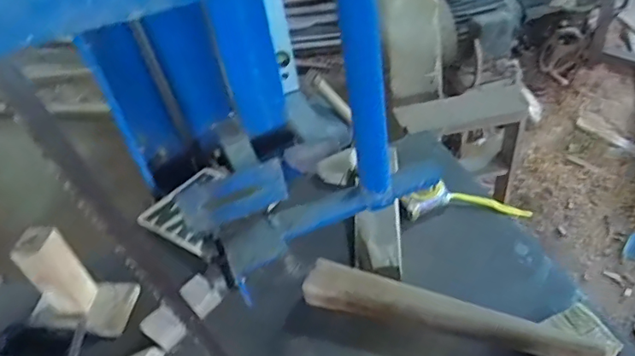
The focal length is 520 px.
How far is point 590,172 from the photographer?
5.826 ft

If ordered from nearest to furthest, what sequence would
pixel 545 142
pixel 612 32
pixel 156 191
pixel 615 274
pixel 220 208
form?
1. pixel 220 208
2. pixel 156 191
3. pixel 615 274
4. pixel 545 142
5. pixel 612 32

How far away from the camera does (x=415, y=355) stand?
0.62m

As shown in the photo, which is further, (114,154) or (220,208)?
(114,154)

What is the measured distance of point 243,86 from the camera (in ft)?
3.17

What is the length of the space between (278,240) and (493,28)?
4.201 ft

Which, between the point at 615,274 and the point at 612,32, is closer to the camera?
the point at 615,274

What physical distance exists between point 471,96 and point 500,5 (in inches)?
14.41

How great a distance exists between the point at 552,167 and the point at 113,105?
1.51 meters

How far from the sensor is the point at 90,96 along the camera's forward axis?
0.86m

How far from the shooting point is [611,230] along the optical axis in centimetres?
161.4

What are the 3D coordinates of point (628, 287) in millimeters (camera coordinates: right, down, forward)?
(908, 320, 1463)

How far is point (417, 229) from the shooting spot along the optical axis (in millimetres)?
779

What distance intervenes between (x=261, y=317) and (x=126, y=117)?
0.46 m

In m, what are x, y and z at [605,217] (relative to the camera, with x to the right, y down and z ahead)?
(0.950, 0.130, 1.656)

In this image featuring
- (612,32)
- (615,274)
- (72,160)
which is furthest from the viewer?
(612,32)

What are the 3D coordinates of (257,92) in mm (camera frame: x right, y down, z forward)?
(-109, -158, 976)

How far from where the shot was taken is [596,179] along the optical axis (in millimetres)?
1754

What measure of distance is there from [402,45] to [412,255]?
772 mm

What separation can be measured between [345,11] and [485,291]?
19.14 inches

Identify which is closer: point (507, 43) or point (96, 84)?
point (96, 84)

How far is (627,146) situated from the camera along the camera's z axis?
1811 millimetres

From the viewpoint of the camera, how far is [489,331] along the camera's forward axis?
1.967ft
